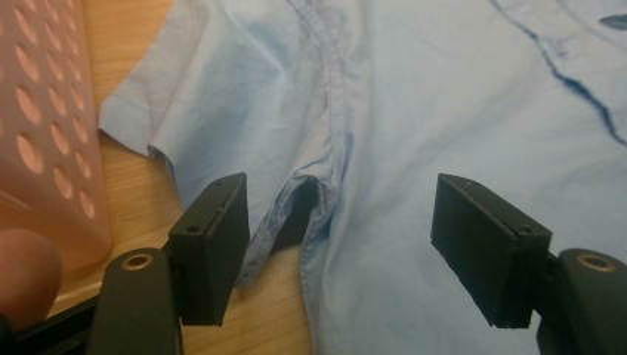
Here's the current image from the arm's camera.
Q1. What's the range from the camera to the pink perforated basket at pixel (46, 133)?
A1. 8.8 cm

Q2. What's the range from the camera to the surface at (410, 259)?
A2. 12.9 cm

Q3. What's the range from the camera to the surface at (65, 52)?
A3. 12.1 cm

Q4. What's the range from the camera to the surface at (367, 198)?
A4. 14.0 cm

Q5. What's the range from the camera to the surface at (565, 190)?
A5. 15.9 cm

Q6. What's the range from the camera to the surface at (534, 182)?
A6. 15.9 cm

